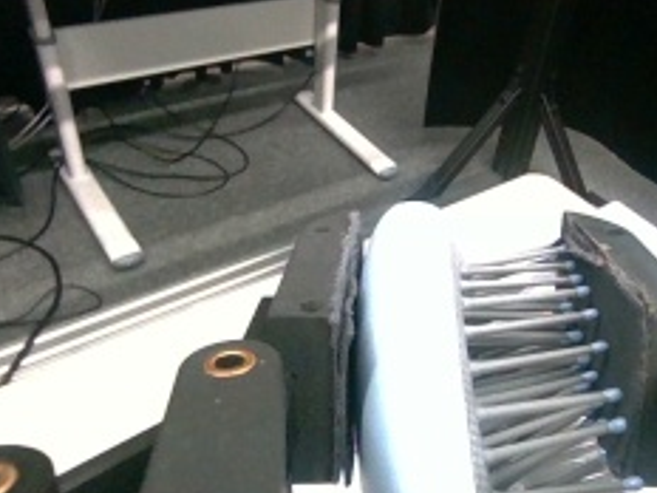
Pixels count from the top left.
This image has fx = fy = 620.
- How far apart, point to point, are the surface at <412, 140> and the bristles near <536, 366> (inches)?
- approximately 72.3 in
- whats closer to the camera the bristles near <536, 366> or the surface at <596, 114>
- the bristles near <536, 366>
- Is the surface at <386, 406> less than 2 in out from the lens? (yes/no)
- no
